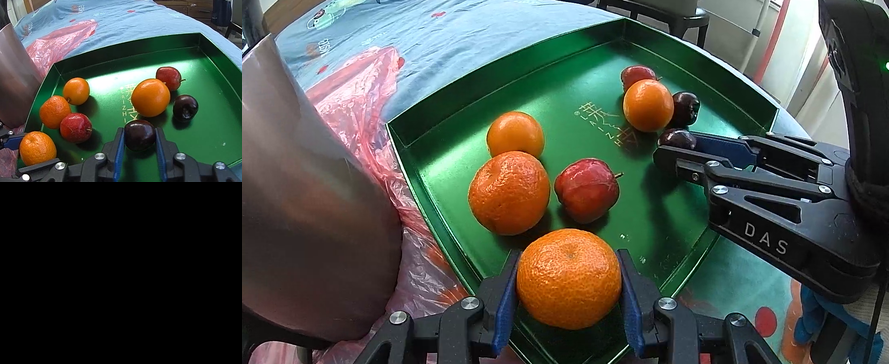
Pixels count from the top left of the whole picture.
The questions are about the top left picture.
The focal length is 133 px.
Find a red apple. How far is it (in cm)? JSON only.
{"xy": [167, 78], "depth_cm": 15.6}
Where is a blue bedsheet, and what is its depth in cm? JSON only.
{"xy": [111, 9], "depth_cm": 66.8}
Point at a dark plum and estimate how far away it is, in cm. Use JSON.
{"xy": [140, 134], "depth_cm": 10.9}
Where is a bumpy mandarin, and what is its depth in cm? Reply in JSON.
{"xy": [37, 148], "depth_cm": 9.5}
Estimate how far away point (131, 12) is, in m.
0.539
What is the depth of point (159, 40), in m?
0.224
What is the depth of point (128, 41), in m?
0.220
